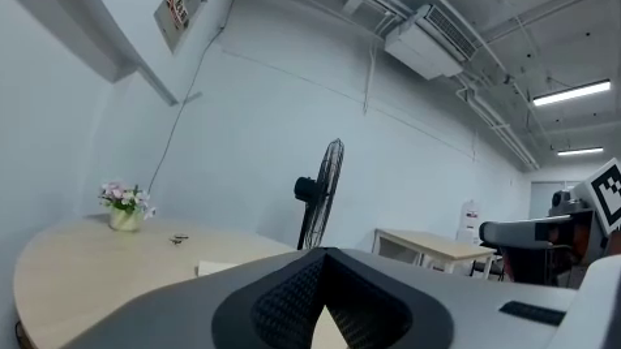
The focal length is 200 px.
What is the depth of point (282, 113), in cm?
193.1
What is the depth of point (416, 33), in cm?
190.8
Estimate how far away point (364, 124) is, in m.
2.290
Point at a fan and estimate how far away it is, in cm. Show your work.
Pixel: (317, 193)
Endpoints: (295, 188), (333, 198)
Apparent size = sqrt((333 - 295)^2 + (198 - 188)^2) = 39 px
True size ≈ 28.3 cm
Distance = focal length * true size / apparent size = 200 * 28.3 / 39 = 145.1 cm
